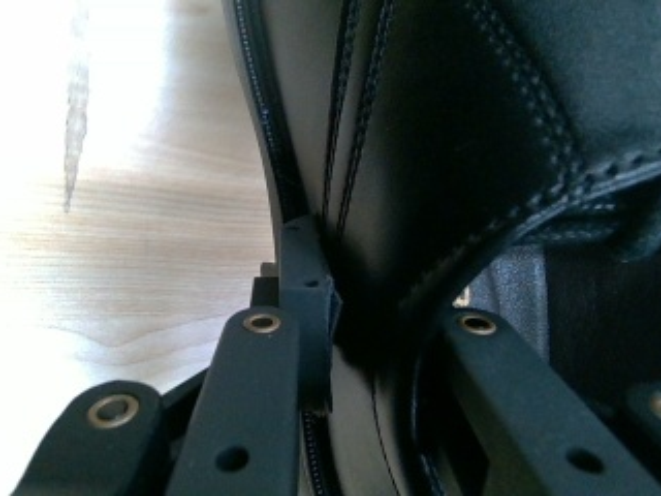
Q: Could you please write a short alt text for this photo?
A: Close-up of a robot gripper by a dark, leather-like item with stitched seams, with a pale wood-grain surface to the left.
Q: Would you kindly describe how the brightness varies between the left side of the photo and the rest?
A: The left side is very bright and partly washed out, while the rest is much darker.
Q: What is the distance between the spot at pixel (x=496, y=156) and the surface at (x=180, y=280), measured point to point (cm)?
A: 19.2 centimetres.
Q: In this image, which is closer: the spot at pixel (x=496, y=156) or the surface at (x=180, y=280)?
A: The spot at pixel (x=496, y=156).
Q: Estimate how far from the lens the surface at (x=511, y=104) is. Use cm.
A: 6.5 centimetres.
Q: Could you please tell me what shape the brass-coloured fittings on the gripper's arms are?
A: They are round, like small rings.
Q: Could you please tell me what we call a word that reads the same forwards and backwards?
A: A palindrome
